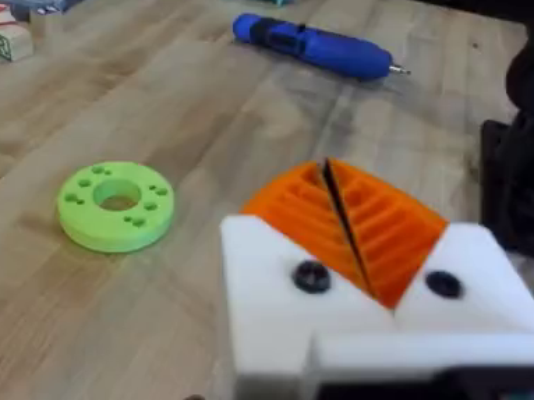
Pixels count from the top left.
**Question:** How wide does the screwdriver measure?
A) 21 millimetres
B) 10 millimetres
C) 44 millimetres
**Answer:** C

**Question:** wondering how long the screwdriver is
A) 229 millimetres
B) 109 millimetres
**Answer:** A

